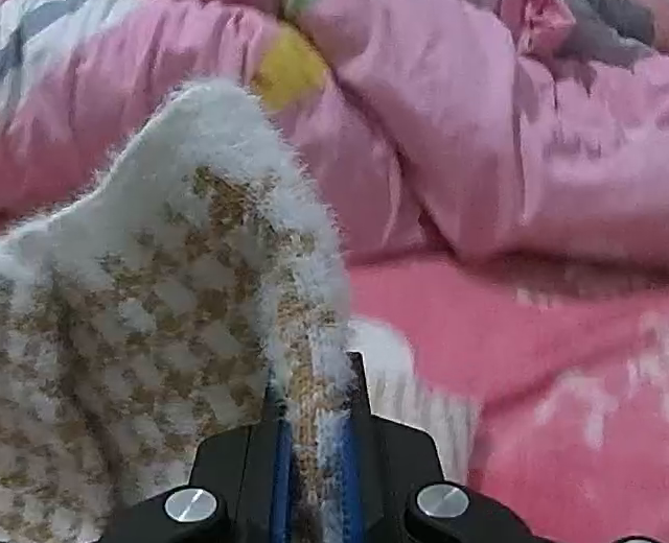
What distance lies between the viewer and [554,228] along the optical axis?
45.8 cm

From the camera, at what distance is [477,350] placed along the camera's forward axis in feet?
1.424

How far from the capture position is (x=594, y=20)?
25.09 inches

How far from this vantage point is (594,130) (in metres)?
0.526

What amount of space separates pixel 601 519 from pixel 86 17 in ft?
1.799

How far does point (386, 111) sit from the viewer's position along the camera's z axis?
48.1 centimetres

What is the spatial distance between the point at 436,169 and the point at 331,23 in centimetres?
14.3

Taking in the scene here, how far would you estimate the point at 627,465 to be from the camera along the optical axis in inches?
13.43

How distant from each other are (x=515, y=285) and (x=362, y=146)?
0.531ft

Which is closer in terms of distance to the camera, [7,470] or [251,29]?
[7,470]

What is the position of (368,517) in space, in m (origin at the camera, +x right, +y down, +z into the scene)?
(0.004, 0.030, 0.074)

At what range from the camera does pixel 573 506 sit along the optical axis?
0.319m

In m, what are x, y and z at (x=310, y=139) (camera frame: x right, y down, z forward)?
(-0.018, -0.101, 0.487)

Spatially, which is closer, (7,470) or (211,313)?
(211,313)

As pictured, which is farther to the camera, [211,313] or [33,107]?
[33,107]

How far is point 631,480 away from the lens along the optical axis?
0.332 meters

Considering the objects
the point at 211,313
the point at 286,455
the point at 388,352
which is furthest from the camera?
the point at 388,352

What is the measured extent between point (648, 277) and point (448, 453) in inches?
11.03

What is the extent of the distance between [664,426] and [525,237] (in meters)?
0.178

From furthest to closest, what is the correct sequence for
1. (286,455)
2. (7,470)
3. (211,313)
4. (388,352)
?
(388,352) > (7,470) > (211,313) > (286,455)

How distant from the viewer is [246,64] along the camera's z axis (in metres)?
0.479

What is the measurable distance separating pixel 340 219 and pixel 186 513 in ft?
1.456

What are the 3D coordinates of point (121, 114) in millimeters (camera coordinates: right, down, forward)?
(-171, -126, 489)
